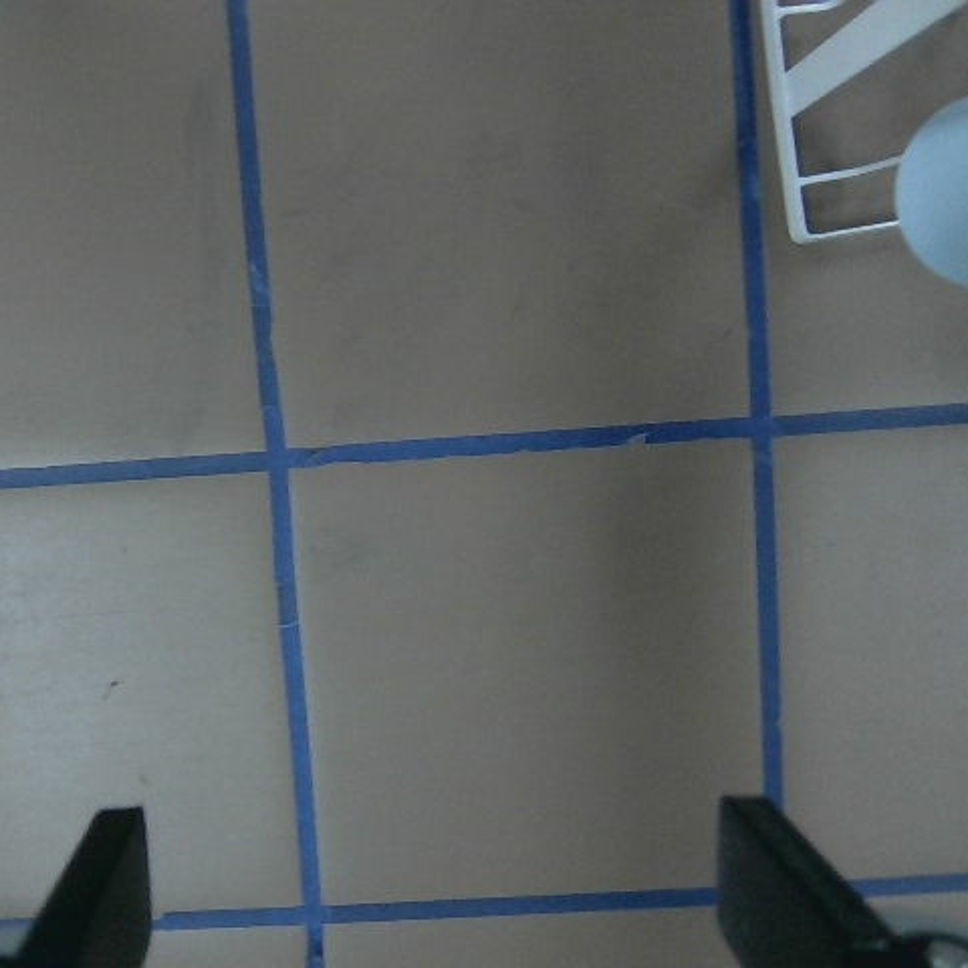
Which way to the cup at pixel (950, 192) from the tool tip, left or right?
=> Right
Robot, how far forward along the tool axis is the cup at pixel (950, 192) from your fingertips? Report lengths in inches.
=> 8.9 in
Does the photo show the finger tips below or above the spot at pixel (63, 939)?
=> Above
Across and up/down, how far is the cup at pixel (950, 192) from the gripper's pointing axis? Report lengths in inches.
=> Right: 8.7 in, up: 5.9 in
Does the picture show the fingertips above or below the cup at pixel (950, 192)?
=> Below
